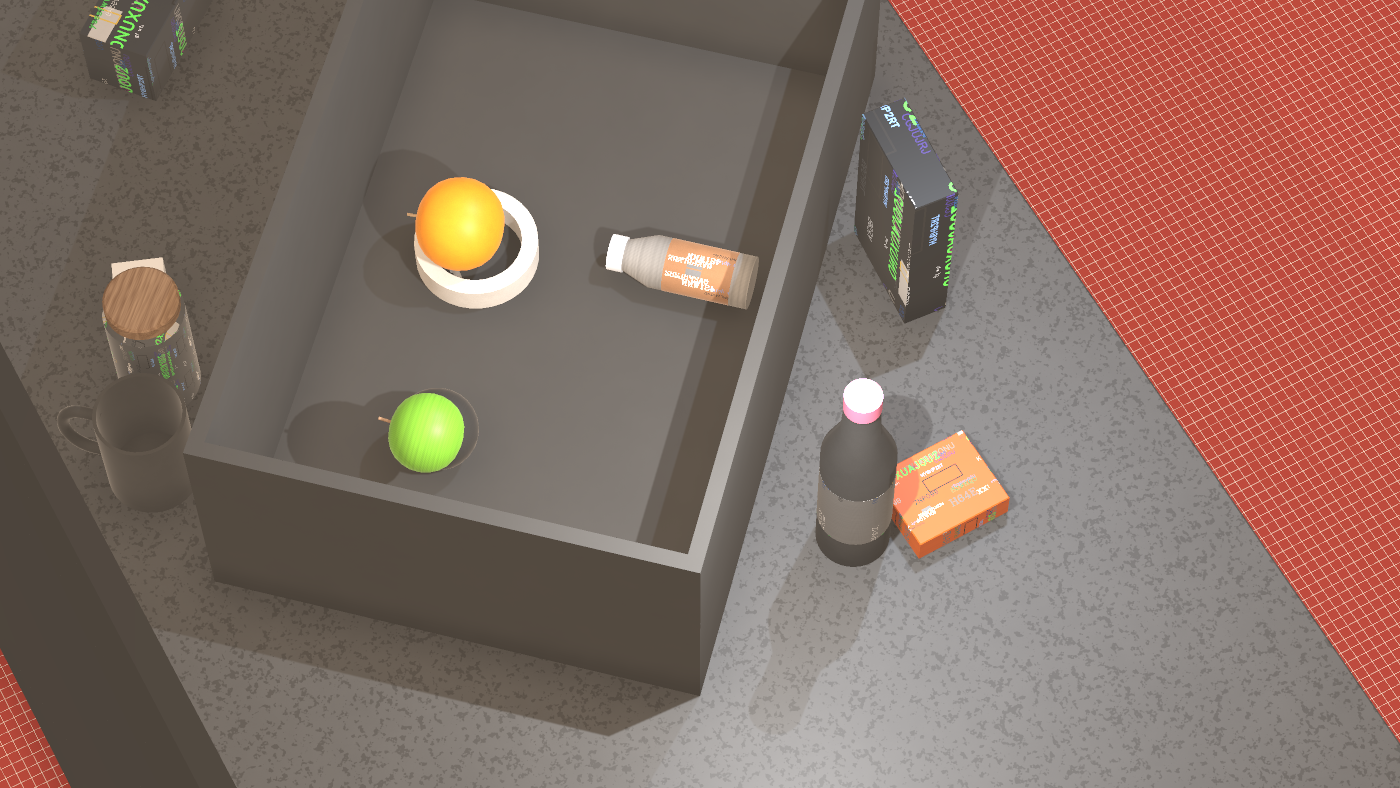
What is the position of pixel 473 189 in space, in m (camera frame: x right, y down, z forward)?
(-0.185, -0.167, 3.187)

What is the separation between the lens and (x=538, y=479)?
3.156 metres

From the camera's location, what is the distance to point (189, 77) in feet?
10.972

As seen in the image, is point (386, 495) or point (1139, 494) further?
point (1139, 494)

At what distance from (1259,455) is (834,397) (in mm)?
952

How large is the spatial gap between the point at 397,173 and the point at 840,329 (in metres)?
0.400

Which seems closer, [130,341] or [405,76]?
[130,341]

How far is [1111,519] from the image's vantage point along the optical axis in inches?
123.71

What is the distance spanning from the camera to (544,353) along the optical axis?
3212mm

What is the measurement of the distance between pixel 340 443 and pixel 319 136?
26.2 centimetres

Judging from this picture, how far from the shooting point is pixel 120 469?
3.087 meters

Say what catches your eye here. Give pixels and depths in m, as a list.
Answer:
- jar (150, 328): 3.067 m

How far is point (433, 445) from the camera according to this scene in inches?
119.95

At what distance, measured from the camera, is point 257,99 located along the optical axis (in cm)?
333.4

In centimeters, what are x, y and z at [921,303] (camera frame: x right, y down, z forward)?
(18.2, -7.4, 321.0)

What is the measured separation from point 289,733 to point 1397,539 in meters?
1.391

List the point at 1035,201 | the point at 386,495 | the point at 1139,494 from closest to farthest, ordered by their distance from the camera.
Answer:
the point at 386,495 < the point at 1139,494 < the point at 1035,201

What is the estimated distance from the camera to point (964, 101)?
4230 mm
